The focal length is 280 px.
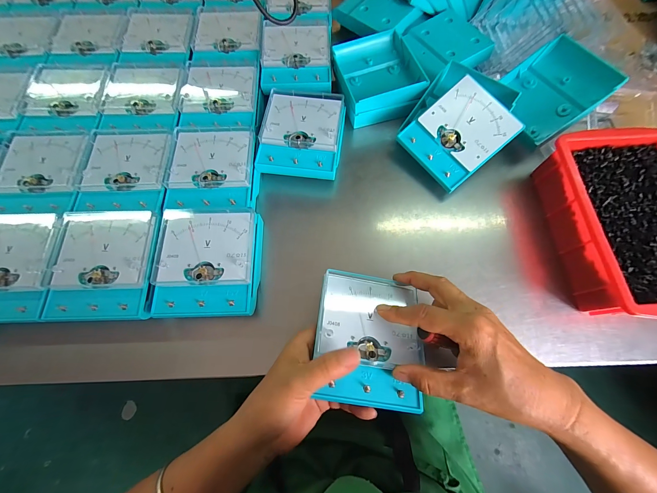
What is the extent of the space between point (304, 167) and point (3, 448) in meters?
1.38

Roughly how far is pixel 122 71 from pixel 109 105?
5.9 centimetres

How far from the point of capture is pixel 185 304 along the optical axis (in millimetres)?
281

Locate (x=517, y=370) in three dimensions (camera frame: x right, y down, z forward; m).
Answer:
(0.137, 0.090, 0.200)

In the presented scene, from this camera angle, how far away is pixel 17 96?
0.36 meters

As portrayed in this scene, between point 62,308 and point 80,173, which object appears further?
point 80,173

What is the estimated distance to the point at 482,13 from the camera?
0.43 metres

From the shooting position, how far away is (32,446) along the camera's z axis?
89.8 cm

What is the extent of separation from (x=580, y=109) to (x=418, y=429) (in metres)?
0.47

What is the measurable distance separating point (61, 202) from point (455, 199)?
47.3cm

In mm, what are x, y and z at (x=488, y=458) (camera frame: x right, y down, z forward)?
(518, 684, 894)

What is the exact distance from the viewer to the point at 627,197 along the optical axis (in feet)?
1.00

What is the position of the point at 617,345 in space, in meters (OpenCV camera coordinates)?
(0.303, 0.103, 0.290)

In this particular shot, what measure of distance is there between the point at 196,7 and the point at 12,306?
467mm

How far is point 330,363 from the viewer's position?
21.7cm

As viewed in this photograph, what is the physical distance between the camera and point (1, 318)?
10.95 inches

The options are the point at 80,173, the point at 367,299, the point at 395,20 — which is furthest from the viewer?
the point at 395,20

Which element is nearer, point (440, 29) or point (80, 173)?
point (80, 173)

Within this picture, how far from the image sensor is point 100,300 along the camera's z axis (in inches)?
11.10

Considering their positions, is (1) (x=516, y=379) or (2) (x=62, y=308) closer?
(1) (x=516, y=379)

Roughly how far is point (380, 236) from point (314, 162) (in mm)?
122

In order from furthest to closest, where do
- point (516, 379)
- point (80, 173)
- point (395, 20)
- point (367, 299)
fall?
point (395, 20)
point (80, 173)
point (367, 299)
point (516, 379)

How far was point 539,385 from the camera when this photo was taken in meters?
0.20
